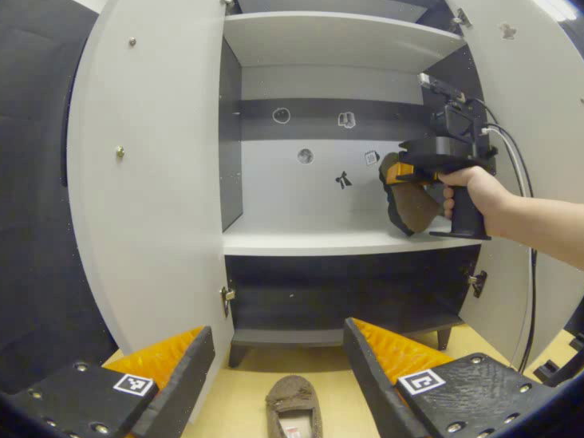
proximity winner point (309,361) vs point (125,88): point (125,88)
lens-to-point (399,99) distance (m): 0.570
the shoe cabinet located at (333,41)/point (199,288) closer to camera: point (199,288)
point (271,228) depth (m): 0.486
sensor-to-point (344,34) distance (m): 0.376
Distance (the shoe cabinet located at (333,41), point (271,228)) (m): 0.466
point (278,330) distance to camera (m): 0.445
